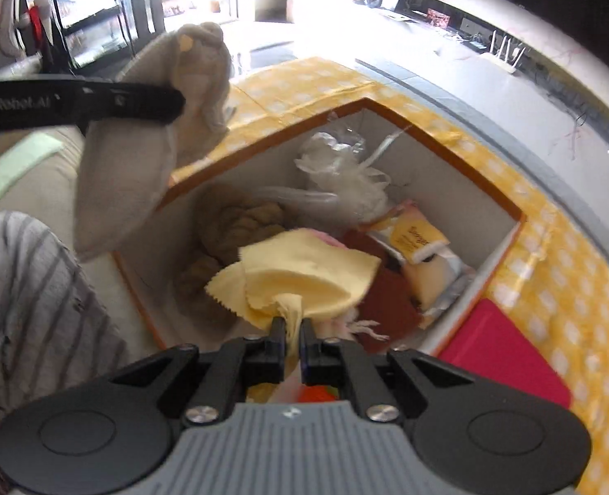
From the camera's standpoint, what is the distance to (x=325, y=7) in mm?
1697

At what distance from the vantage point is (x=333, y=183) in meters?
0.259

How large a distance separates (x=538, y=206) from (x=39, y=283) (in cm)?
68.1

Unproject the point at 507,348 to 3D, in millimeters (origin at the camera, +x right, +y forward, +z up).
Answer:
(134, 163, -65)

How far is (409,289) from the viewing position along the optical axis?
27.6 centimetres

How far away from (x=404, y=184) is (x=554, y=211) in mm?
341

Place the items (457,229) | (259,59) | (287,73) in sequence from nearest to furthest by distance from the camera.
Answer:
(457,229)
(287,73)
(259,59)

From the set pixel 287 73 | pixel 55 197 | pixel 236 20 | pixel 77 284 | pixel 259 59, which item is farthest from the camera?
pixel 236 20

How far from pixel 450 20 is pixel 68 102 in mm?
2126

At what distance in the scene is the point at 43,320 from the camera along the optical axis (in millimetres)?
186

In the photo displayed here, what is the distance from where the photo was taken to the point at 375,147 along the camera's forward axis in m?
0.345

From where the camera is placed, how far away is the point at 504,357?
0.159m

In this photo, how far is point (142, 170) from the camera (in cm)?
13.6

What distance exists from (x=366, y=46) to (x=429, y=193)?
189.1cm

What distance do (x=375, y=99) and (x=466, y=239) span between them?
0.357 metres

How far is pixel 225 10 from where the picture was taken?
2.113 meters

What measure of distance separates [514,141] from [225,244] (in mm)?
1684

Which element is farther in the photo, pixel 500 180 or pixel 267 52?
pixel 267 52

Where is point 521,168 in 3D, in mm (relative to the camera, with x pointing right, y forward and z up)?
(1040, 1171, 379)

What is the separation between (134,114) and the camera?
4.83 inches

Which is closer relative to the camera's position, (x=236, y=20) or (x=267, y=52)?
(x=267, y=52)

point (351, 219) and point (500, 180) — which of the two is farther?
point (500, 180)

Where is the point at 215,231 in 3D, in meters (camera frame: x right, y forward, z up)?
(-0.075, 0.254, 0.014)
